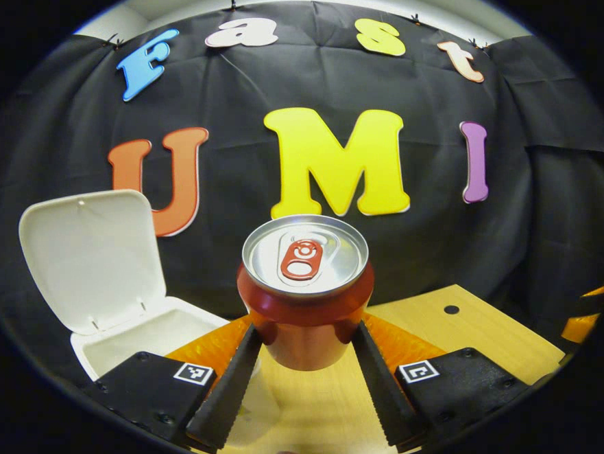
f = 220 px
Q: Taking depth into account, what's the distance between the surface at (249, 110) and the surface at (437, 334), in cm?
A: 79.5 cm.
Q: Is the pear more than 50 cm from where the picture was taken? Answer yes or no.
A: I can't answer that: there isn't a pear in the photo.
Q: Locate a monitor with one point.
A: I don't see the monitor anywhere in the frame.
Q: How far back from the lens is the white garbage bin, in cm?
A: 22.4 cm.
